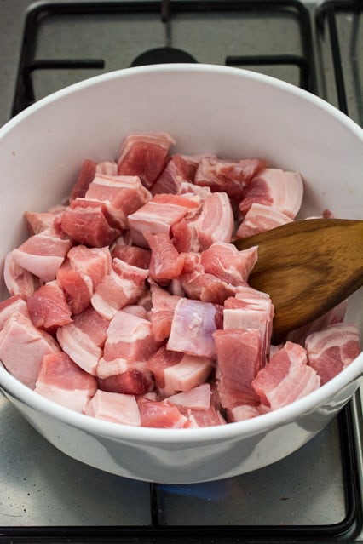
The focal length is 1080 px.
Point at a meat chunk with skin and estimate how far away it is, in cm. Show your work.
Location: (227, 174)
Opposite edges: (195, 175), (264, 165)
Apparent size = √((264 - 195)² + (175 - 165)²) = 70 px
Physical size ≈ 5.0 cm
Depth = focal length · physical size / apparent size = 1080 · 5.0 / 70 = 77.1 cm
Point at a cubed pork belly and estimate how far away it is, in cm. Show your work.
Location: (238, 359)
Opposite edges: (237, 329), (239, 394)
Apparent size = √((239 - 237)² + (394 - 329)²) = 65 px
Physical size ≈ 4.0 cm
Depth = focal length · physical size / apparent size = 1080 · 4.0 / 65 = 66.5 cm
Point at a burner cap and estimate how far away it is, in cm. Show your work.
Location: (163, 56)
Opposite edges: (135, 59), (193, 57)
Apparent size = √((193 - 135)² + (59 - 57)²) = 58 px
Physical size ≈ 4.7 cm
Depth = focal length · physical size / apparent size = 1080 · 4.7 / 58 = 87.5 cm
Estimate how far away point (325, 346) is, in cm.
67.1
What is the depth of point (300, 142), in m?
0.756
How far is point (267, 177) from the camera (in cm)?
76.3
